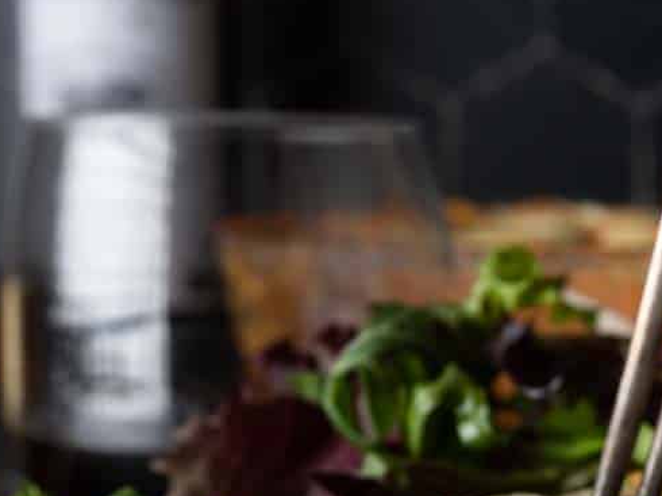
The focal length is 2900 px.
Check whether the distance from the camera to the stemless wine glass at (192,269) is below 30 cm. no
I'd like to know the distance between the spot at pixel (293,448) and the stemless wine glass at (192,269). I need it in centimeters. approximately 7.2 cm
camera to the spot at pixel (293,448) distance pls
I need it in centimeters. approximately 60.4 cm
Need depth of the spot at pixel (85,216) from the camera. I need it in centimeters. approximately 65.6 cm
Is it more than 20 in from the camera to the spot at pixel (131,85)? yes
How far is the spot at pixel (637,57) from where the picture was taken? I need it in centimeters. approximately 110.1 cm
